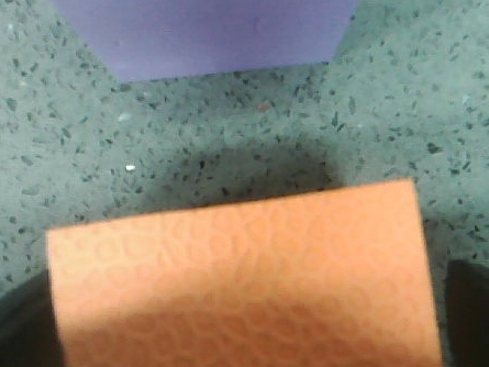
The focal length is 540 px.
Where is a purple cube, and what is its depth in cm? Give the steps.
Position in the image: (164, 8)
Edges: (60, 10), (354, 10)
Size in pixels = 354 − 60 = 294 px
Physical size ≈ 6.0 cm
Depth = focal length × physical size ÷ size in pixels = 540 × 6.0 ÷ 294 = 11.0 cm
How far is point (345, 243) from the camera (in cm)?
8.6
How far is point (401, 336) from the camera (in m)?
0.084
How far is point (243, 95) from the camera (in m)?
0.151
